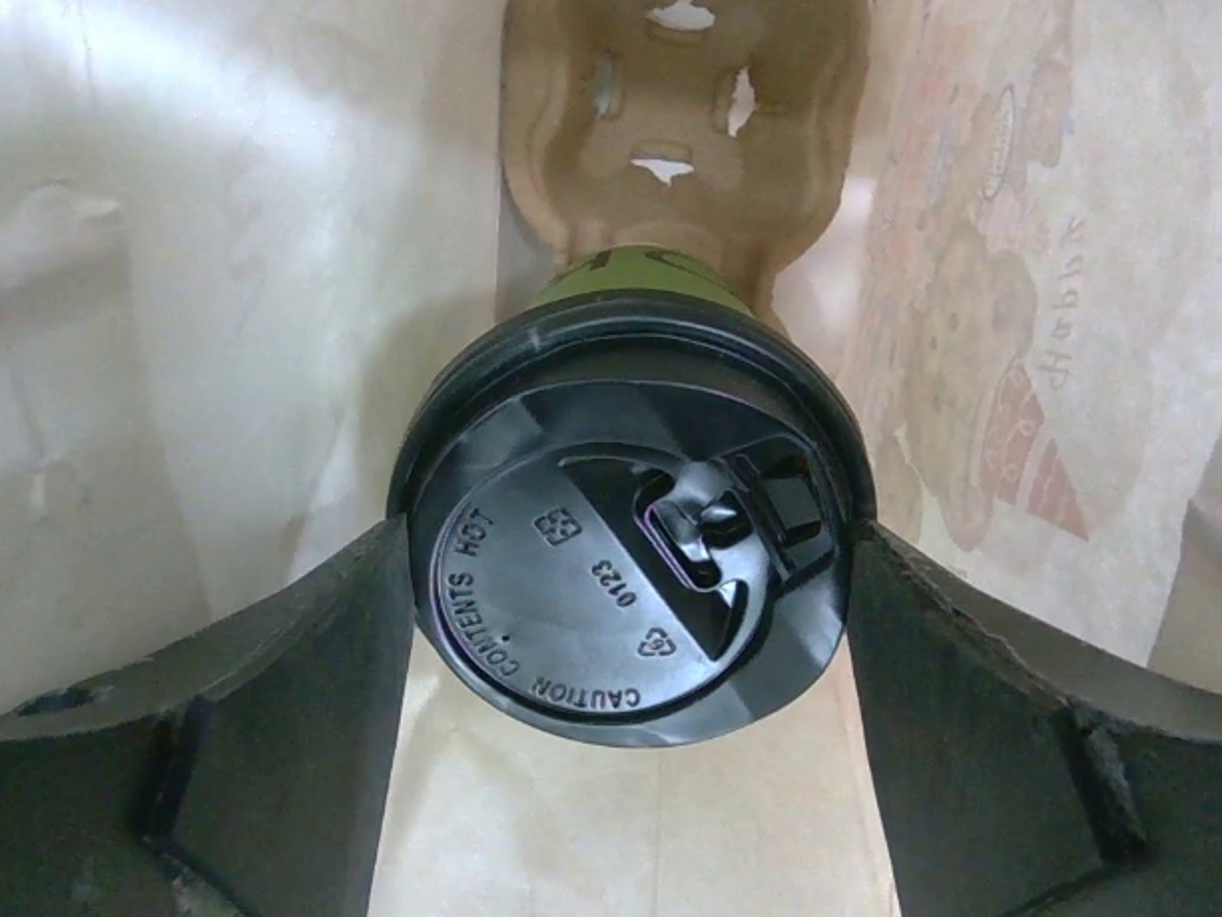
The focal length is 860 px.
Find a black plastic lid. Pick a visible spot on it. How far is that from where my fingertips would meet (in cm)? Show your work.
Where the fingertips would meet: at (632, 538), depth ≈ 15.0 cm
Black plastic lid: at (636, 497), depth ≈ 13.8 cm
Forward = object depth − fingertip depth = 13.8 − 15.0 = -1.2 cm
Right of the fingertips ≈ 0.1 cm
Down from the fingertips ≈ -0.8 cm
Total distance = √(forward² + right² + down²) = √((-1.2)² + 0.1² + (-0.8)²) = 1.4 cm
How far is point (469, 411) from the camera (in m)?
0.139
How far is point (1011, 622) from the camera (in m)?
0.097
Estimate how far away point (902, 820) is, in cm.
11.5
